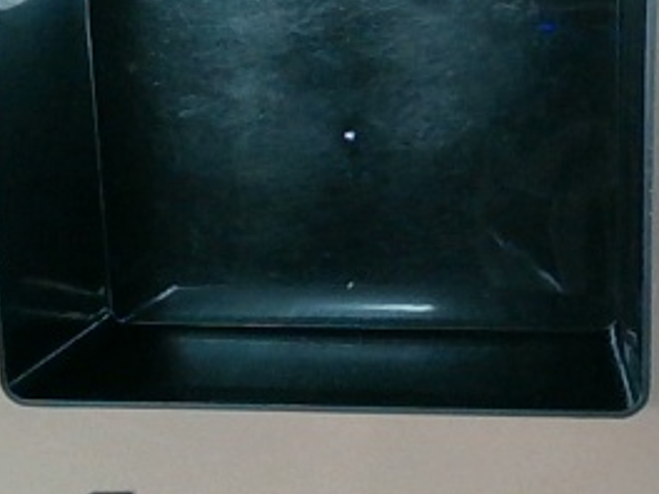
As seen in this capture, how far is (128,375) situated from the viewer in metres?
0.52

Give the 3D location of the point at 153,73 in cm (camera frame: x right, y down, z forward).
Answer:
(-9.6, -9.7, 55.5)

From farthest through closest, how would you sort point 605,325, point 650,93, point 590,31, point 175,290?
point 175,290 > point 605,325 > point 590,31 > point 650,93

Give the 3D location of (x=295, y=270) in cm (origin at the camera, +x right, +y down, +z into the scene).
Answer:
(-1.7, 1.3, 55.9)

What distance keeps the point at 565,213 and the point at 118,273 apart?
25.9 centimetres

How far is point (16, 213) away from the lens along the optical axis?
0.51 m

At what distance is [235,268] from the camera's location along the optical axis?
1.862 feet

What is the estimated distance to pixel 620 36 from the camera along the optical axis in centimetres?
48.7

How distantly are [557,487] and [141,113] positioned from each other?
317 millimetres

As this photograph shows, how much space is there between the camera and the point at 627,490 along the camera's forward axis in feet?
1.77

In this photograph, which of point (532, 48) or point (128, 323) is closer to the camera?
point (532, 48)

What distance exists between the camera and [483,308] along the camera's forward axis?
53.7 centimetres

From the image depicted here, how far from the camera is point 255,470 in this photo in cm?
58.9

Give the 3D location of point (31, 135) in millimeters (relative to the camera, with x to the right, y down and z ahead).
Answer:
(-149, -58, 519)

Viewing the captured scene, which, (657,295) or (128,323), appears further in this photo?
(128,323)

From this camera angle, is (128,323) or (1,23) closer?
(1,23)

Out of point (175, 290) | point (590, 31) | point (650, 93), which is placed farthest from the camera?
point (175, 290)

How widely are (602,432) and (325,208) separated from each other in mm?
200

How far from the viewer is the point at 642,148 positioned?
434mm

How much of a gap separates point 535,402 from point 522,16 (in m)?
0.20

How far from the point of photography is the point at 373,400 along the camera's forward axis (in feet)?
1.52

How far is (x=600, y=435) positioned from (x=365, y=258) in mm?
166

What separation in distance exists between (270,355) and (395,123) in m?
0.14
